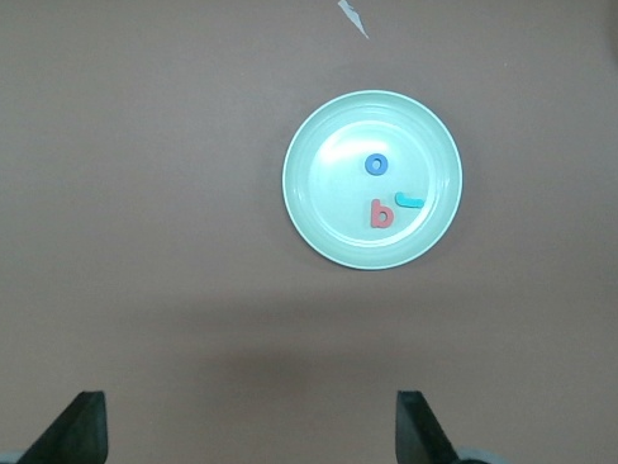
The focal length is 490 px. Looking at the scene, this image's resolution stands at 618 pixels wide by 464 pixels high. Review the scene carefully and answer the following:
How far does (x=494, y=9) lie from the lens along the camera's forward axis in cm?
55.7

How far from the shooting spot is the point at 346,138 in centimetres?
55.5

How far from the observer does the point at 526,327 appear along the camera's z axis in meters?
0.584

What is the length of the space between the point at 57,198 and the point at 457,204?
46.1 centimetres

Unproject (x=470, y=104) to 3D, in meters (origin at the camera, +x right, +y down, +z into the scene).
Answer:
(0.184, -0.146, 0.565)

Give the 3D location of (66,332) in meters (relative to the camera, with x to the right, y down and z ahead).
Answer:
(-0.290, 0.120, 0.574)

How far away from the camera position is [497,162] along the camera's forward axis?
570 millimetres

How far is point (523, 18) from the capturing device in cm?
55.9

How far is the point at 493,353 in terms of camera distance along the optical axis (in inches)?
23.04

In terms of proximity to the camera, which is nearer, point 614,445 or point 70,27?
point 70,27

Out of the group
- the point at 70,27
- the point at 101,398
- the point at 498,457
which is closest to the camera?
the point at 101,398

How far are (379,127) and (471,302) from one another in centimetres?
22.9

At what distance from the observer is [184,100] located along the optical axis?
1.829 ft

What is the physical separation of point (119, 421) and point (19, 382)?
131mm

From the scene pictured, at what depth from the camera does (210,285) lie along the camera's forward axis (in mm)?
573

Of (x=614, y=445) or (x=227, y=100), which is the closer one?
(x=227, y=100)

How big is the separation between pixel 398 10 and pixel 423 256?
283 millimetres

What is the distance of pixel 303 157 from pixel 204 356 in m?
0.260

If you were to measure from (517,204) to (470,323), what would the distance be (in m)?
0.148

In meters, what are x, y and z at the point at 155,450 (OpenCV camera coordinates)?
(-0.185, 0.262, 0.586)

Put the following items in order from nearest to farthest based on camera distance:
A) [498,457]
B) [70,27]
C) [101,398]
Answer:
[101,398] → [70,27] → [498,457]

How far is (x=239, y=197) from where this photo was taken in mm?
567
